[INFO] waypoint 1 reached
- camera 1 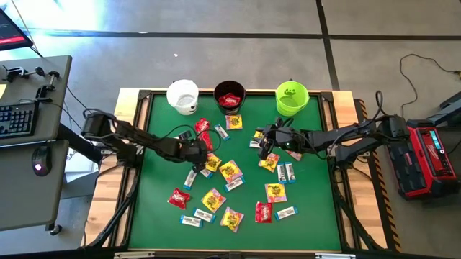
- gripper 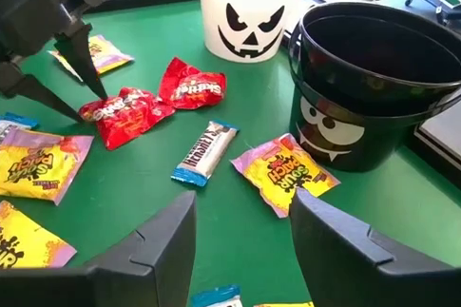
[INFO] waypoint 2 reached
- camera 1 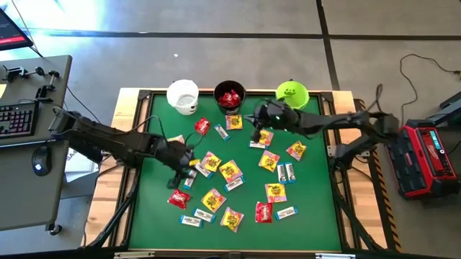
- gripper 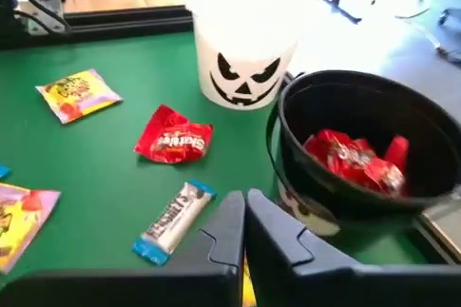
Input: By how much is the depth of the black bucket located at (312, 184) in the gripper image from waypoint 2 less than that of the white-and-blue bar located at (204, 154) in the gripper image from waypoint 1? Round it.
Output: 3 inches.
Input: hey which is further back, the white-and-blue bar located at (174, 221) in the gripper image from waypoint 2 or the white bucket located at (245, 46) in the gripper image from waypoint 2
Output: The white bucket.
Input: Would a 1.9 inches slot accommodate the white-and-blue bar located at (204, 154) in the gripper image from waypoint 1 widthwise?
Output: Yes.
